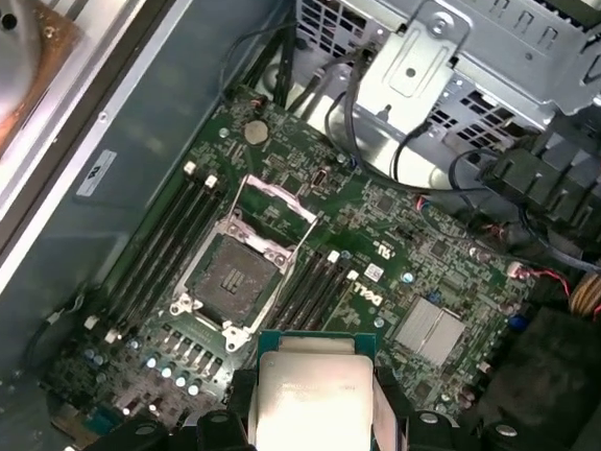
[INFO] pixel [382, 348] depth (from camera): 34.6 cm
[INFO] range to pixel [357, 85]: 27.4 cm
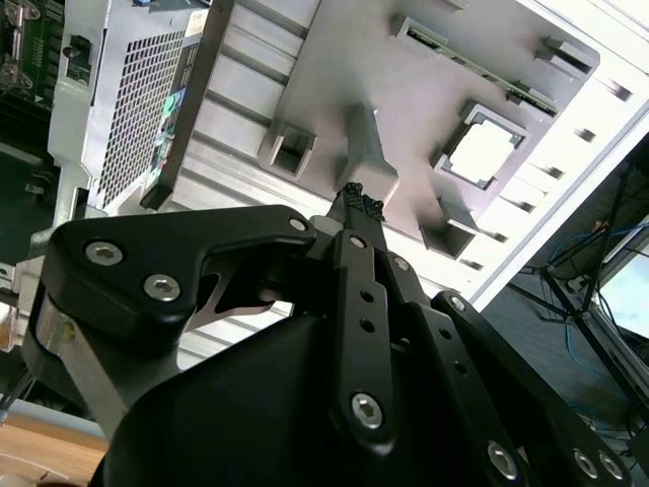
[INFO] pixel [190, 454] depth (from camera): 5.3 cm
[INFO] range to pixel [542, 70]: 31.9 cm
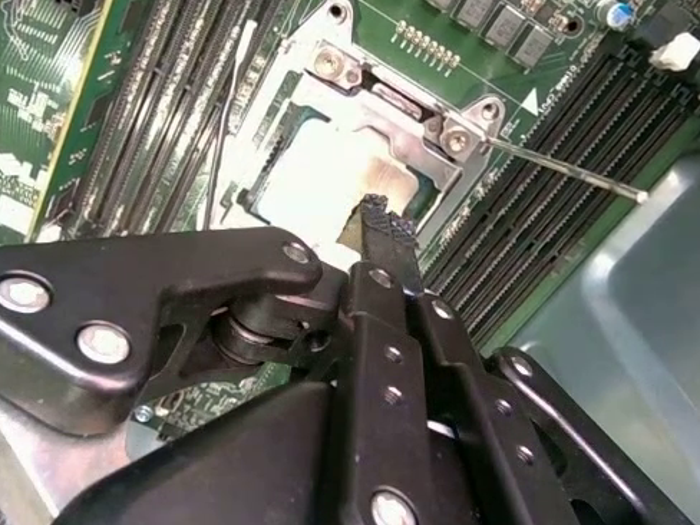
[INFO] pixel [274, 149] depth (from camera): 18.4 cm
[INFO] range to pixel [383, 304]: 11.1 cm
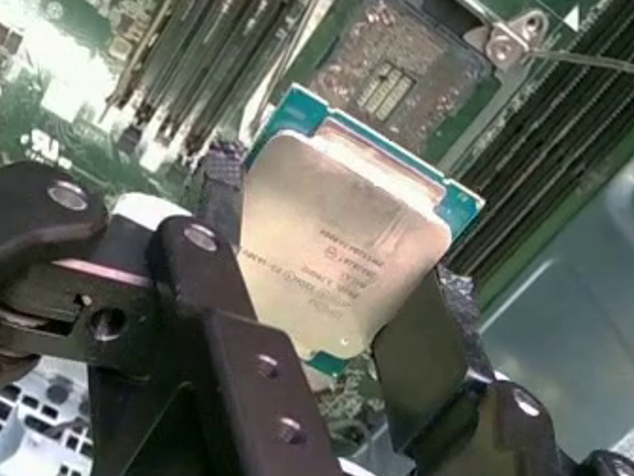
[INFO] pixel [44, 111] depth (from camera): 27.3 cm
[INFO] range to pixel [578, 190]: 29.2 cm
